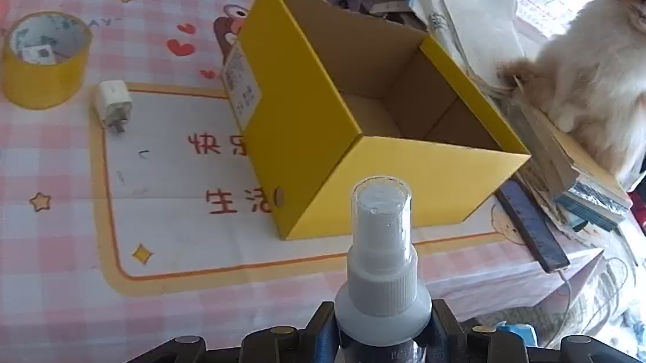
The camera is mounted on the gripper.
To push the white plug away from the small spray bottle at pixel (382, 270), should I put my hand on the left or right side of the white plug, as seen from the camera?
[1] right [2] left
1

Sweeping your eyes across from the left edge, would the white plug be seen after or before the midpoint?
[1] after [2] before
2

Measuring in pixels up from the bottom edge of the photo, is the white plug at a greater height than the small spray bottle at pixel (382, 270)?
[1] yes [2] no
1

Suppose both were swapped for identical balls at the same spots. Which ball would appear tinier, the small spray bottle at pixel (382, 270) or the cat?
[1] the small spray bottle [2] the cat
2

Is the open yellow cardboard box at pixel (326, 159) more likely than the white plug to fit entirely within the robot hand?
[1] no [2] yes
1

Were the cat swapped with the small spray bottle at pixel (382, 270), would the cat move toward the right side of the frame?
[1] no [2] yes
1

